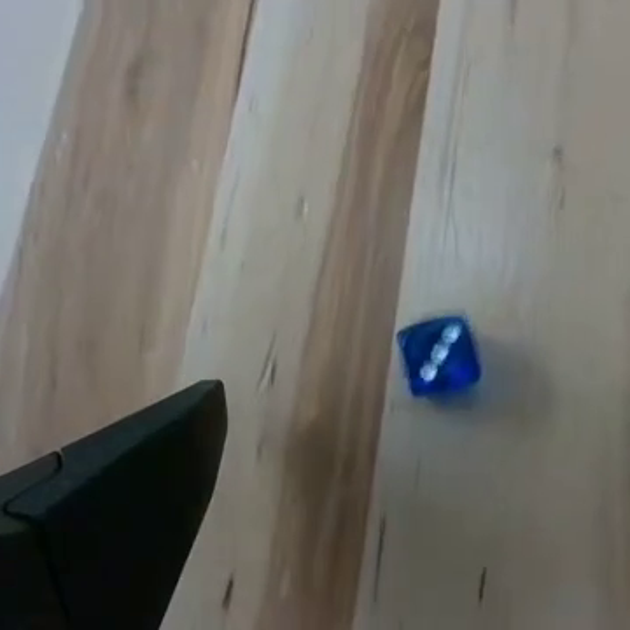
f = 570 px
In the wrist camera, up or down from the end effector centerline, how far is the tiny blue die seen at (438, 357)?
Estimate: 0.4 in up.

